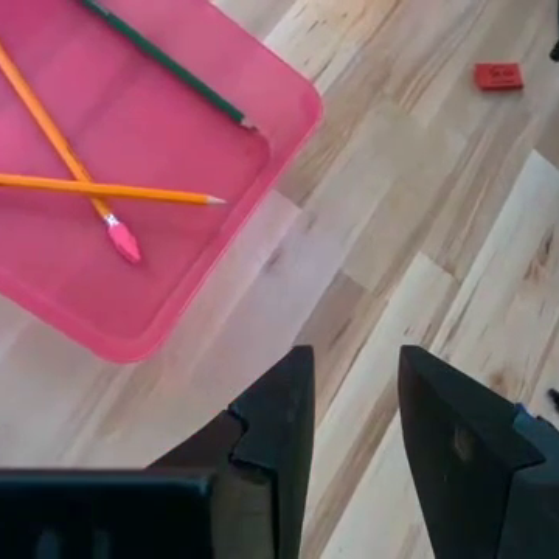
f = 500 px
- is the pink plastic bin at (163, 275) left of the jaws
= Yes.
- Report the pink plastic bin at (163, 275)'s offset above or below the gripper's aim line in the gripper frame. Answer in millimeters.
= down 45
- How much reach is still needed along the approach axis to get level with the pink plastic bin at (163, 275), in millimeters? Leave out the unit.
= 196
